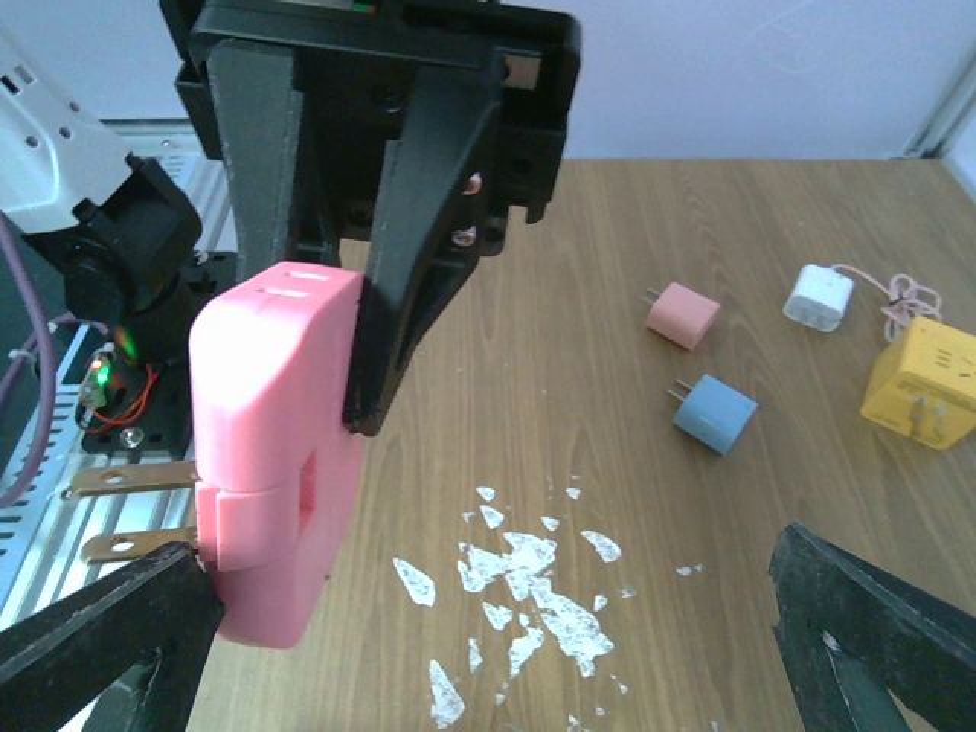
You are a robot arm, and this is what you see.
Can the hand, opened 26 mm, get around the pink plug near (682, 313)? No
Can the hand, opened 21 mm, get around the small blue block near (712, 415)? No
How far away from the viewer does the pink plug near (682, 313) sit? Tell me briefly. The camera sees the pink plug near (682, 313) at a depth of 464 mm.
